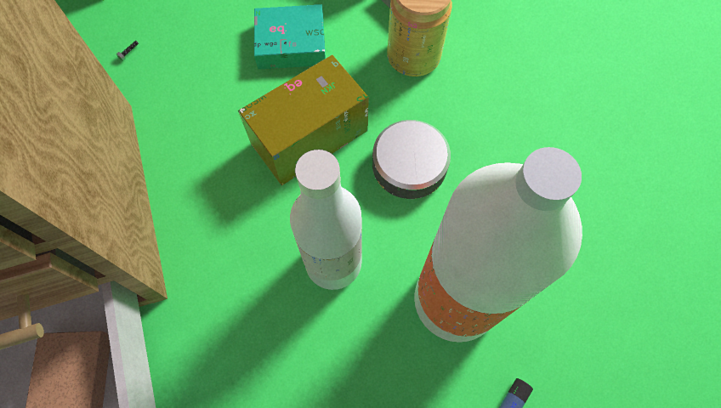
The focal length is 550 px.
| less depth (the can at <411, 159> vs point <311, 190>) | Point <311, 190> |
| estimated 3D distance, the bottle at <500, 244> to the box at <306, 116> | 12.0 inches |
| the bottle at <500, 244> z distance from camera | 12.8 inches |
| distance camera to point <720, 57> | 27.1 inches |
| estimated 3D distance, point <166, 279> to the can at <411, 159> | 11.4 inches |
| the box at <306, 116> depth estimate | 22.5 inches |
